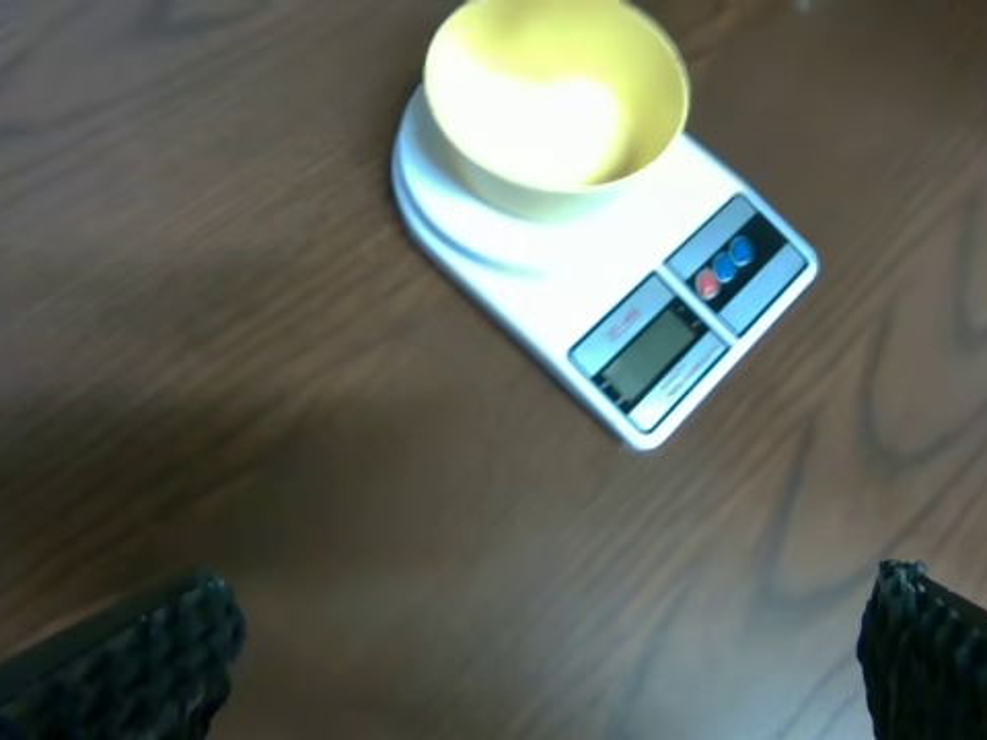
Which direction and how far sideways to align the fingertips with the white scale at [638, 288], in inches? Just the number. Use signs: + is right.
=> +1.6
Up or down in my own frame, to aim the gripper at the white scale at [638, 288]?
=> down
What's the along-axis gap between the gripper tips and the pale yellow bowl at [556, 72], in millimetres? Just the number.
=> 309
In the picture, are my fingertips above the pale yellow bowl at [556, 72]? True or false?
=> false
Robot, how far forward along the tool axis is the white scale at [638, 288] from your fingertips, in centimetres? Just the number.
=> 25.1
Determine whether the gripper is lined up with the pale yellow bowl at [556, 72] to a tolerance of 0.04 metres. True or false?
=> false
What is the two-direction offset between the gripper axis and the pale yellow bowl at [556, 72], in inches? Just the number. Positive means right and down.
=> [-0.1, -2.3]
